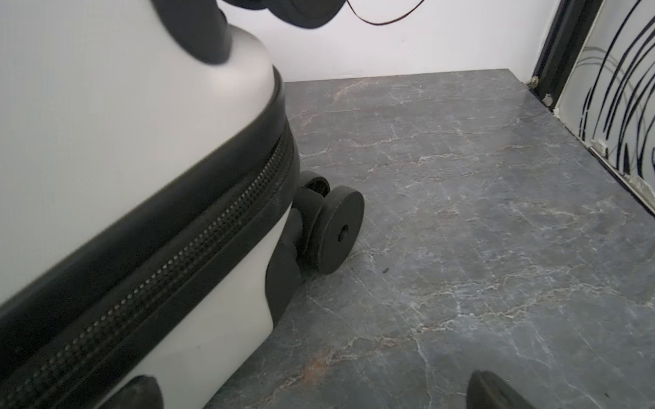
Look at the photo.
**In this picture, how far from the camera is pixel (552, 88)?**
About 0.44 m

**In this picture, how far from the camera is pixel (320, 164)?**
About 0.32 m

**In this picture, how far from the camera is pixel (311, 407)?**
About 0.18 m

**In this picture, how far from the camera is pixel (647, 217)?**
About 0.26 m

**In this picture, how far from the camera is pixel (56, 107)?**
About 0.07 m

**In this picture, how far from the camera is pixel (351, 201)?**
About 0.21 m

